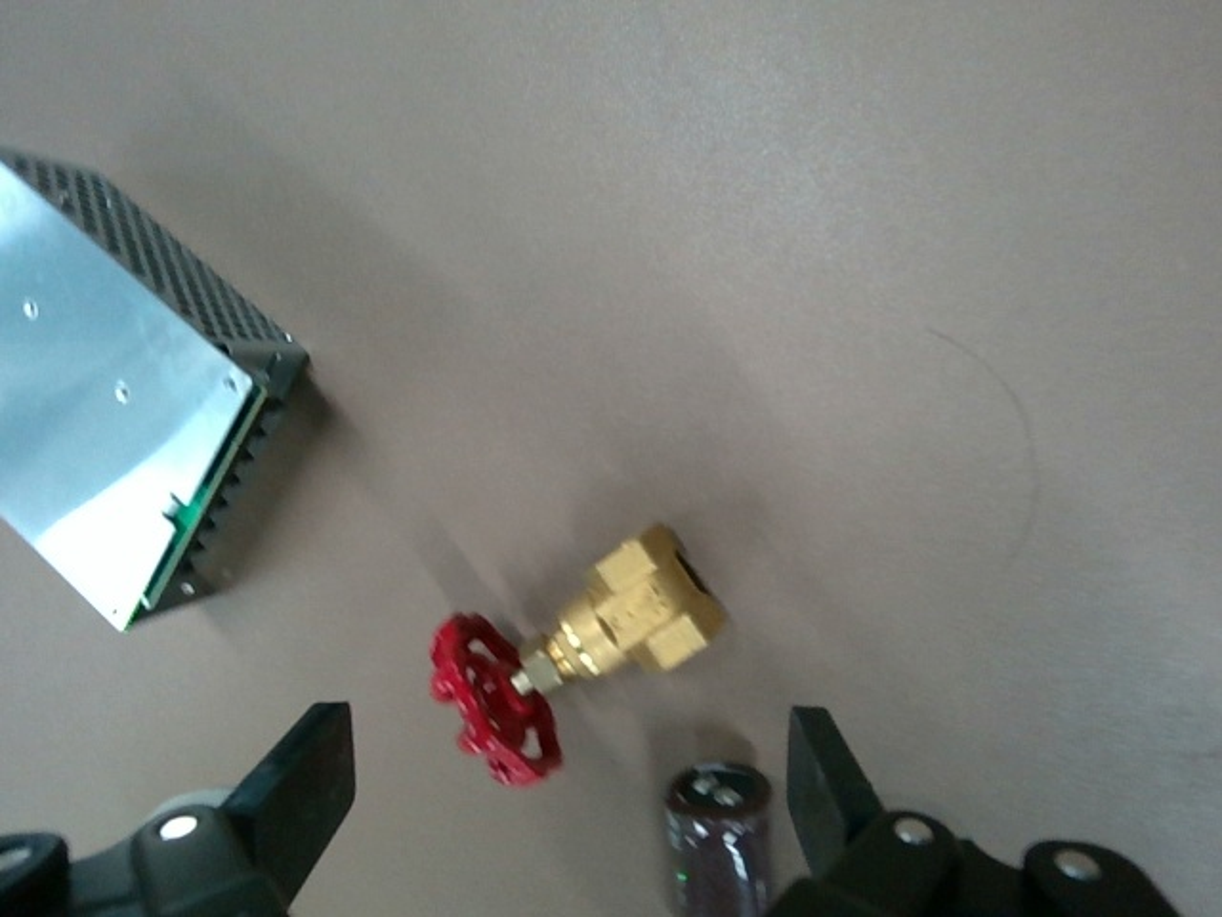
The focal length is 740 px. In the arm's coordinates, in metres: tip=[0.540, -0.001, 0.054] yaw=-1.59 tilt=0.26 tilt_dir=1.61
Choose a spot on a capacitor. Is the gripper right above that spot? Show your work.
Capacitor: at (716, 841)
Where the gripper would land: (614, 683)
Error right in the image ~ 0.028 m
Error up in the image ~ -0.041 m
Image right, in the arm's axes = (cos(yaw), sin(yaw)) = (cos(-1.59), sin(-1.59)) = (-0.019, -1.000)
Image up, in the arm's axes = (-sin(yaw), cos(yaw)) = (1.000, -0.019)
Move = error right * image right + error up * image up = 0.028 * (-0.019, -1.000) + (-0.041) * (1.000, -0.019) = (-0.042, -0.027) m
New position = tip + move = (0.540, -0.001) + (-0.042, -0.027) = (0.498, -0.028) m
Distance to move = sqrt((-0.042)**2 + (-0.027)**2) = 0.050 m
Lined up (within 0.02 m)? 0.050 >= 0.02, so no
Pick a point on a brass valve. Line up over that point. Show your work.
Brass valve: at (583, 660)
Where the gripper would land: (614, 683)
Error right in the image ~ -0.007 m
Error up in the image ~ 0.007 m
Image right, in the arm's axes = (cos(yaw), sin(yaw)) = (cos(-1.59), sin(-1.59)) = (-0.019, -1.000)
Image up, in the arm's axes = (-sin(yaw), cos(yaw)) = (1.000, -0.019)
Move = error right * image right + error up * image up = -0.007 * (-0.019, -1.000) + 0.007 * (1.000, -0.019) = (0.007, 0.007) m
New position = tip + move = (0.540, -0.001) + (0.007, 0.007) = (0.547, 0.006) m
Distance to move = sqrt(0.007**2 + 0.007**2) = 0.010 m
Lined up to begin with (within 0.02 m)? 0.010 < 0.02, so yes
